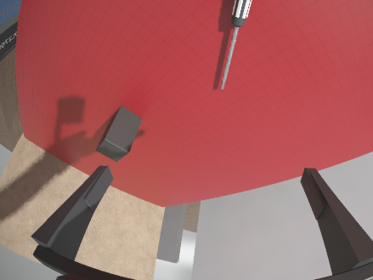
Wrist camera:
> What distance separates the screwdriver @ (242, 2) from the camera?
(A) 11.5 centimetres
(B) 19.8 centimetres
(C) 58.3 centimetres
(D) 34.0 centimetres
(A)
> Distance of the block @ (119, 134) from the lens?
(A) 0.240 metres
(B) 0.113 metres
(A)
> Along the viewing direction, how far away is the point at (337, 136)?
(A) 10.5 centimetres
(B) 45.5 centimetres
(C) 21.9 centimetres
(C)
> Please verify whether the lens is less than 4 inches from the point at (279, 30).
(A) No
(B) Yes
(A)
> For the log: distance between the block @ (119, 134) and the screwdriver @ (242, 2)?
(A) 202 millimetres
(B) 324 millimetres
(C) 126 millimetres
(A)
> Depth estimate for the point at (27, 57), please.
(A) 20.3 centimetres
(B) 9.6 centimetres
(A)
